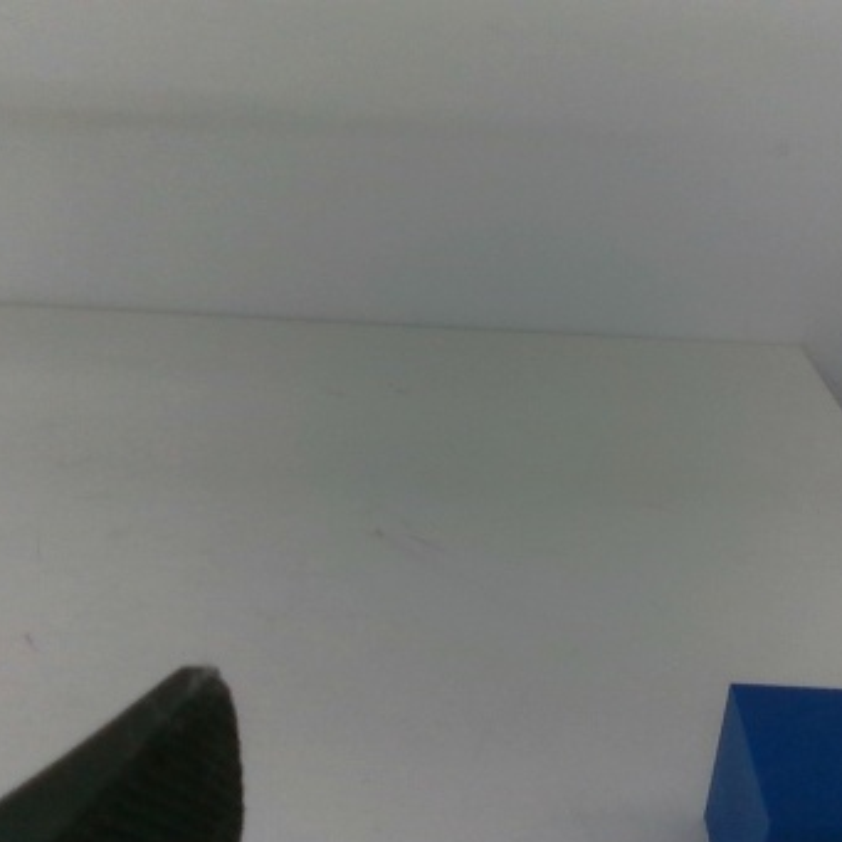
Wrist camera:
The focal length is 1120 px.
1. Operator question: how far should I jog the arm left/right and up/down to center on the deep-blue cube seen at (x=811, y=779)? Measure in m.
Right: 0.061 meters and down: 0.097 meters.
